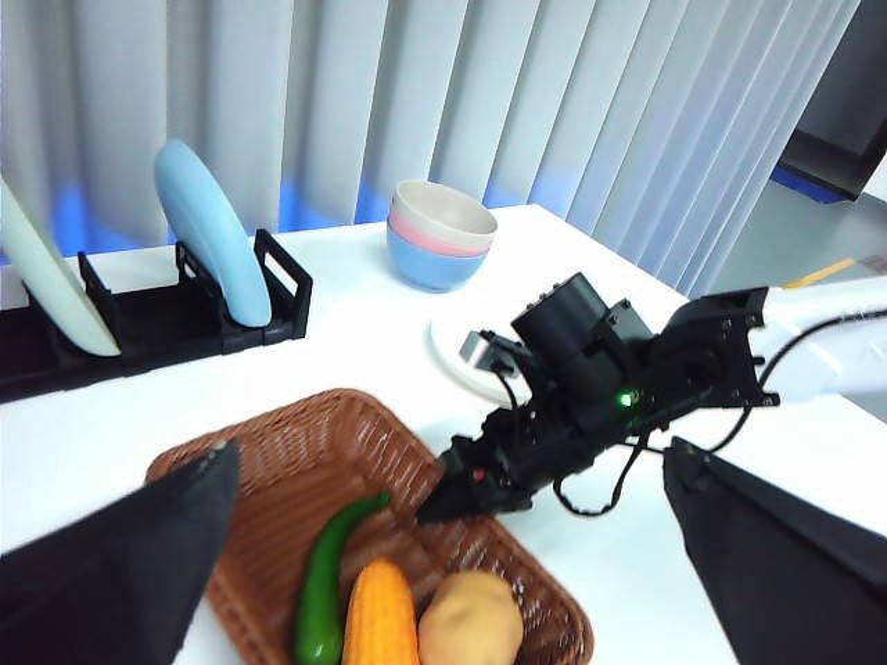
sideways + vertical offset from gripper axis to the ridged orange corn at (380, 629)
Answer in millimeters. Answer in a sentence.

In gripper coordinates, pointing the fingers straight at the ridged orange corn at (380, 629) calls for a shift of 46mm left and 237mm down.

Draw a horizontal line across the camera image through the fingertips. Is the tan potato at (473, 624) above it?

No.

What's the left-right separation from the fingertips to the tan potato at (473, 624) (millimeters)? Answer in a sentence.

The TCP must translate sideways to align with the tan potato at (473, 624), by 12mm right.

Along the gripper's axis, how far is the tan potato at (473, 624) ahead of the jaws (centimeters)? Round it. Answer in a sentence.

The fingertips would come level with the tan potato at (473, 624) after a forward move of 19cm.

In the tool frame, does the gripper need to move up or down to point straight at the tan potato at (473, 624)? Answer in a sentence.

To aim directly at the tan potato at (473, 624), the end effector must shift, in its own frame, down.

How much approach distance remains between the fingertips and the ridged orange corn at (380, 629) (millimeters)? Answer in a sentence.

The ridged orange corn at (380, 629) lies ahead of the gripper tips, along the gripper axis, by 187mm.

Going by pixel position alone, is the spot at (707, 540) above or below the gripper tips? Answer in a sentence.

In the image, the spot at (707, 540) is below the gripper tips.

